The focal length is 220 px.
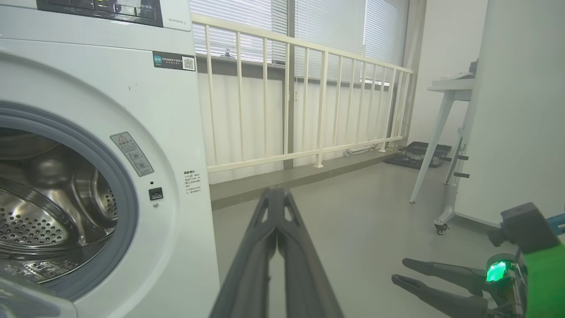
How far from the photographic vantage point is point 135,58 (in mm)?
344

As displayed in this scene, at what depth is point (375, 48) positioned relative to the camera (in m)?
2.036

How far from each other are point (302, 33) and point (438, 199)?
56.68 inches

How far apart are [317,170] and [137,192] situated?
1500mm

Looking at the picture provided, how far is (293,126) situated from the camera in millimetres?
1607

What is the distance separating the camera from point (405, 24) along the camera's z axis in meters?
2.254

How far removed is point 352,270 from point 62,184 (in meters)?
0.951

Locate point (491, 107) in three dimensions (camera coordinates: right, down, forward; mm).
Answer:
(889, -197, 893)

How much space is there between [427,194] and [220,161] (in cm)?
143.2

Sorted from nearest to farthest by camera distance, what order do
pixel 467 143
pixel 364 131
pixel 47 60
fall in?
pixel 47 60 < pixel 467 143 < pixel 364 131

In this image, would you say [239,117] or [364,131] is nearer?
[239,117]

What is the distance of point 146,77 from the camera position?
1.170 feet

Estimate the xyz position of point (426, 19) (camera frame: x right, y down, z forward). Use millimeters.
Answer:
(1540, -1422, 2256)

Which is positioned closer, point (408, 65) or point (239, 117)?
point (239, 117)

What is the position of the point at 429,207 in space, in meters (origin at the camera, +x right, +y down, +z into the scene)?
(0.901, 0.326, 1.316)

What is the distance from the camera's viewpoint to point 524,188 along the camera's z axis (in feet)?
2.811

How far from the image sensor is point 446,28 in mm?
2138

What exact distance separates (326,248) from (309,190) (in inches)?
25.67

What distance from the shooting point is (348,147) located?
6.545 feet

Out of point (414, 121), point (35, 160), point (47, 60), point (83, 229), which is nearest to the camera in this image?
point (47, 60)

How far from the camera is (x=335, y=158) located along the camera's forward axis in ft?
6.594

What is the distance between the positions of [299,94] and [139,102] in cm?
130.7

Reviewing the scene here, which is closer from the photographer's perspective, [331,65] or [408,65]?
[331,65]
